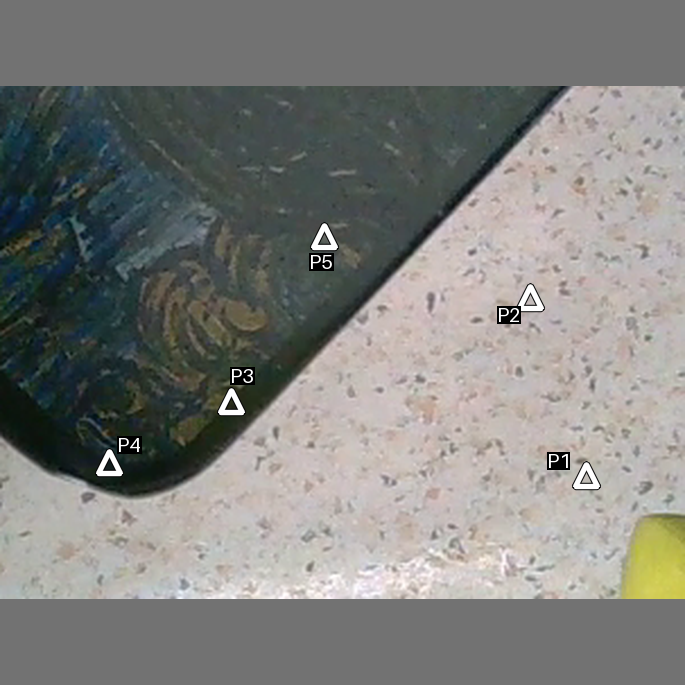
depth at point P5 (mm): 103
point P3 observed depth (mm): 101
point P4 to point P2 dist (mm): 139
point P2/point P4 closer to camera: point P4
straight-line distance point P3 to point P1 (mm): 147
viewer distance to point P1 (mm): 228
